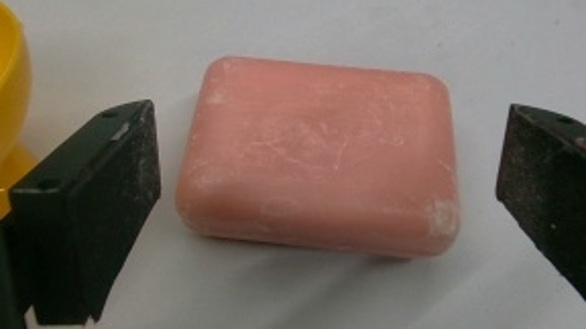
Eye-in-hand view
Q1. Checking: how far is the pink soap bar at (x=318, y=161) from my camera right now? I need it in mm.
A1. About 120 mm.

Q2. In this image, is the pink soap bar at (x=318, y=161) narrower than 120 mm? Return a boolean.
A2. True

